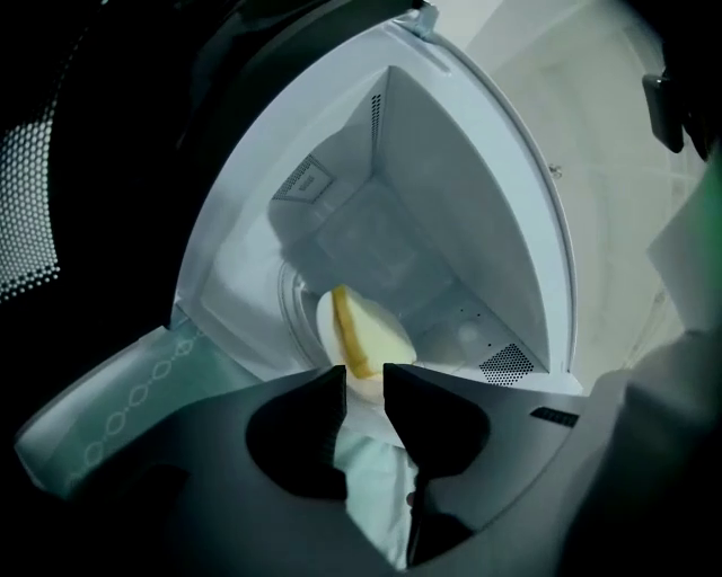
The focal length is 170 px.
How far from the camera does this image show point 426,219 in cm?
26.6

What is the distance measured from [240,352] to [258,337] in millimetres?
20

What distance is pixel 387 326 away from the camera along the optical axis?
19.7cm

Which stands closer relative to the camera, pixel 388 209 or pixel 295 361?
pixel 295 361

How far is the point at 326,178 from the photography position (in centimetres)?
20.1

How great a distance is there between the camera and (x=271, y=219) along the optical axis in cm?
16.0

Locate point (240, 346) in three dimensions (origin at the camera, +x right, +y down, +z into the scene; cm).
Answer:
(-9.1, 4.6, 10.9)

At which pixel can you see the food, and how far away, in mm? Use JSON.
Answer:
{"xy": [363, 330], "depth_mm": 175}

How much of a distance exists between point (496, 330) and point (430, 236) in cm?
20.0

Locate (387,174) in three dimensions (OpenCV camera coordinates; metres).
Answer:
(0.039, -0.170, 0.230)

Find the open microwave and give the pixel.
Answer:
(451, 182)

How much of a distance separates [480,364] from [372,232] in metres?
0.29

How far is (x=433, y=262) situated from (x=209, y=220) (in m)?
0.36

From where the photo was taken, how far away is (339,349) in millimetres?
158

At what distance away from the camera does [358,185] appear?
0.875ft

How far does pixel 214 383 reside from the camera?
9.9cm

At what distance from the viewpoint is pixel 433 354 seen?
26.5 cm

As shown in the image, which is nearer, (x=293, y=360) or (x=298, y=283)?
(x=293, y=360)
